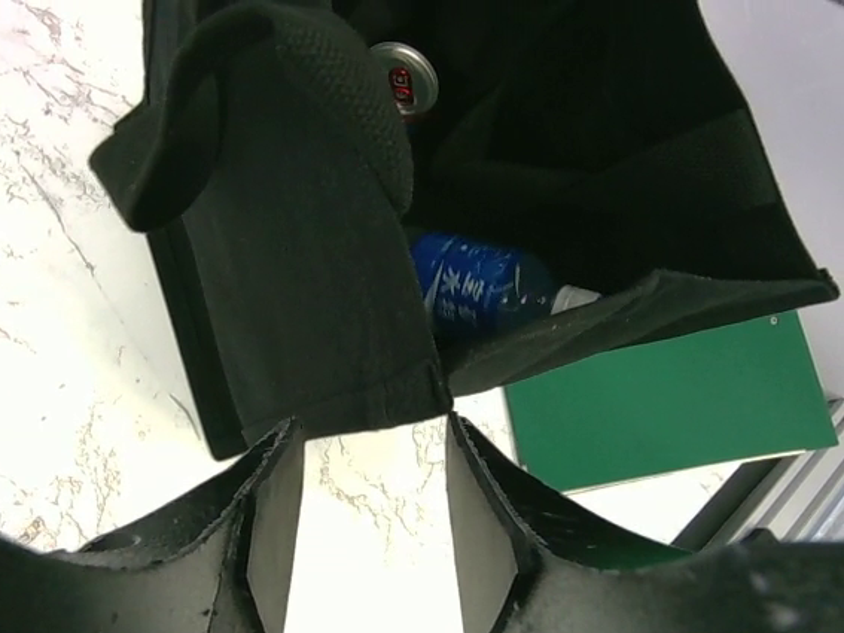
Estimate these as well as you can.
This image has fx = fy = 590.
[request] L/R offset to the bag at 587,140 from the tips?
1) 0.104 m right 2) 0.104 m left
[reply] 1) 0.104 m right
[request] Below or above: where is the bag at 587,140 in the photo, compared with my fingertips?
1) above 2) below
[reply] 1) above
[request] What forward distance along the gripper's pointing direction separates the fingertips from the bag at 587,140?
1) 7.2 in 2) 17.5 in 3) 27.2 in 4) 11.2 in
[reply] 1) 7.2 in
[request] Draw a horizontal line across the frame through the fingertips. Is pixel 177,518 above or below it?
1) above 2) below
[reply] 2) below
